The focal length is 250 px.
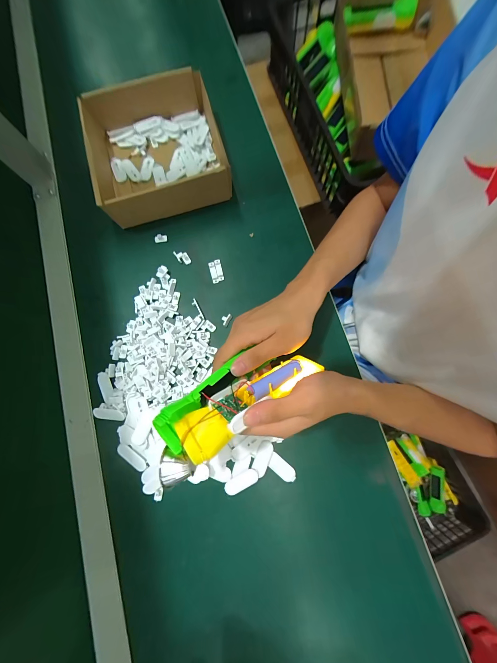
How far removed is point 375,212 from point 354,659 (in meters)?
0.570

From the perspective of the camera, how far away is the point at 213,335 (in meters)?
0.383

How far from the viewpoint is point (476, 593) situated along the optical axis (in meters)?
0.940

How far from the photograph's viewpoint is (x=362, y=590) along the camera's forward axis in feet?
1.084

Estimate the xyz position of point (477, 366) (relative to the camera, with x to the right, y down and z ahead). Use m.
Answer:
(0.225, 0.035, 0.241)

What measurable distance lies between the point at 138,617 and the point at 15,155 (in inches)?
26.45

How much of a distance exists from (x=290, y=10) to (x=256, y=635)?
1.461 m

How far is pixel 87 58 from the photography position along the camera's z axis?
0.726m

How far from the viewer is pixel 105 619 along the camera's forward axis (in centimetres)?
32.8

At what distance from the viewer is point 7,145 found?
1.219ft

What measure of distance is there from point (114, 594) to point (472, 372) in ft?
1.741

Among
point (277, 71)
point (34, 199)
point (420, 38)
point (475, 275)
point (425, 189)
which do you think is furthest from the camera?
point (277, 71)

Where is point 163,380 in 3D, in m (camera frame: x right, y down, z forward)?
(-0.123, 0.071, 0.356)

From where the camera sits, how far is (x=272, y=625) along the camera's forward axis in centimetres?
31.3

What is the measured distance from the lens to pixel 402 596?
0.323 meters

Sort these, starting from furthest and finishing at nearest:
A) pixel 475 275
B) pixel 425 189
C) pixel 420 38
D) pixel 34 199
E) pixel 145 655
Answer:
pixel 420 38 → pixel 34 199 → pixel 145 655 → pixel 425 189 → pixel 475 275

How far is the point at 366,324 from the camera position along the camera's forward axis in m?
0.371

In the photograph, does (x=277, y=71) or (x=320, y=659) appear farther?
(x=277, y=71)

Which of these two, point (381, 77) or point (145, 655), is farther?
point (381, 77)

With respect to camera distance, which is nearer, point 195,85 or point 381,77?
point 195,85

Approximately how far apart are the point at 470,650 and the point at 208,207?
1.523m

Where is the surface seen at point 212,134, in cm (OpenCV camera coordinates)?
(-6.4, -34.9, 43.7)

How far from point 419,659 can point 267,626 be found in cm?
19.2
